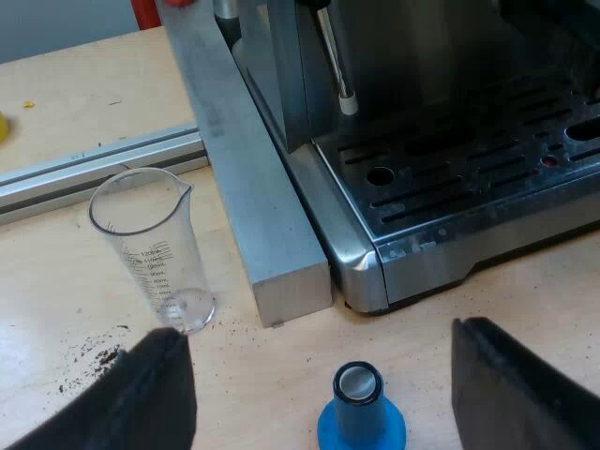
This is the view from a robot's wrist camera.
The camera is 330 mm above the table.
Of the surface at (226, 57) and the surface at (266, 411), the surface at (226, 57) is higher.
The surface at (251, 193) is 51 mm above the table.
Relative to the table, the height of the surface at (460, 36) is 108 mm.
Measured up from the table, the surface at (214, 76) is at 52 mm.
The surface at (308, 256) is 51 mm above the table.
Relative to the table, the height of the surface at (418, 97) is 67 mm.
